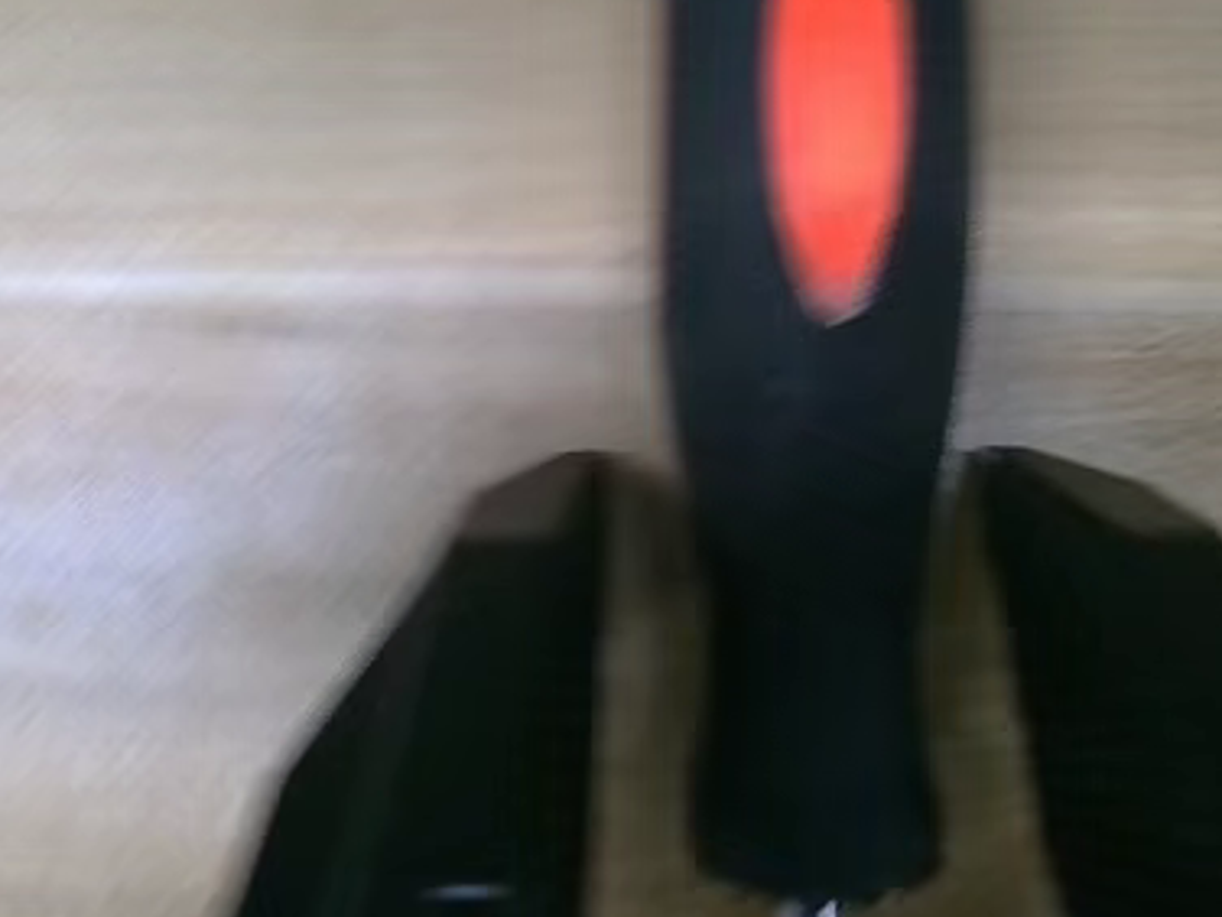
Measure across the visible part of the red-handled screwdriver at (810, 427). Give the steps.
True size ~ 2.1 cm
Edge pixels: (677, 427), (944, 427)
Apparent size = 944 - 677 = 267 px
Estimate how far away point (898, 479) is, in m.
0.10
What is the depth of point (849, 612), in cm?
9.7
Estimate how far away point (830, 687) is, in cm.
9.7
